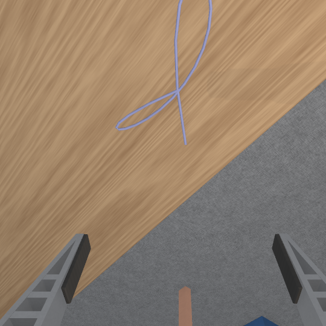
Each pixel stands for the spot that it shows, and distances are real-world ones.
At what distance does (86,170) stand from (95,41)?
0.684 feet

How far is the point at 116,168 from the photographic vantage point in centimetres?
46.5

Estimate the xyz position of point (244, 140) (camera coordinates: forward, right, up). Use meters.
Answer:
(0.427, 0.131, 0.035)

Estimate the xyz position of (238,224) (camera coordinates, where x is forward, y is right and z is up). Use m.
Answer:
(1.593, 0.451, -0.371)

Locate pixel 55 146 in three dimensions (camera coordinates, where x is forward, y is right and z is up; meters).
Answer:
(0.449, -0.174, 0.027)

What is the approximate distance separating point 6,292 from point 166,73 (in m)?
0.64

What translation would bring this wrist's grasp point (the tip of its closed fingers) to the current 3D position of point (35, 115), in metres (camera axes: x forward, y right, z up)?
(0.297, -0.202, 0.110)

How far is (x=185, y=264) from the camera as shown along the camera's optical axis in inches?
70.62

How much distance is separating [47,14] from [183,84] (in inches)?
7.62

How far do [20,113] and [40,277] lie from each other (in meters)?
0.38

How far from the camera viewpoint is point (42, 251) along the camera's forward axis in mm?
581

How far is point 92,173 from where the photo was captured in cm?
47.3

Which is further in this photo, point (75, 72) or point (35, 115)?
point (35, 115)

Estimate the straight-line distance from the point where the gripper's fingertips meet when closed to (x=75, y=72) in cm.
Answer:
33.4

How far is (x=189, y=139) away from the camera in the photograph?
431 millimetres

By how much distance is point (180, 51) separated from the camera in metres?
0.36

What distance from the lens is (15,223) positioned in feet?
1.78

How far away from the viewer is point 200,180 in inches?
18.51

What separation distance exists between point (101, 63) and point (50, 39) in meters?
0.07

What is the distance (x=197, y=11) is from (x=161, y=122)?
0.16m

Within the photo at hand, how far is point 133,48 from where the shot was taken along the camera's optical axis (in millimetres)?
366
